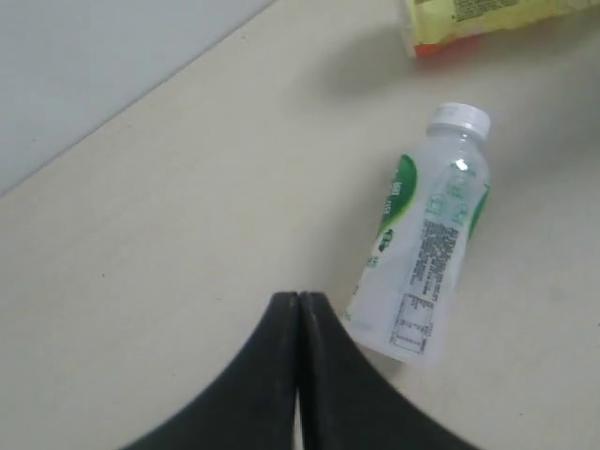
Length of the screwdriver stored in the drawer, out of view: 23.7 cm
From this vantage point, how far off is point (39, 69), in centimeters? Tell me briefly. The camera's distance to point (39, 69) comes out to 40.2 cm.
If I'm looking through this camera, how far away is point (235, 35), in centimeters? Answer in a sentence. From the look of it, point (235, 35) is 46.0 cm from the camera.
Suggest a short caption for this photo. White bottle lying near a gripper
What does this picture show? A white plastic bottle with a green and white label lies on a pale surface, with a dark gripper at the bottom edge and part of a yellow package at the top right.
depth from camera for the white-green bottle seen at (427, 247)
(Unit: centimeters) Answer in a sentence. Relative to the camera, the white-green bottle seen at (427, 247) sits at a depth of 28.7 cm.
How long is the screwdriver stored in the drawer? The screwdriver in the drawer is 23.7 cm long.
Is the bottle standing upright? No, the bottle is lying on its side.
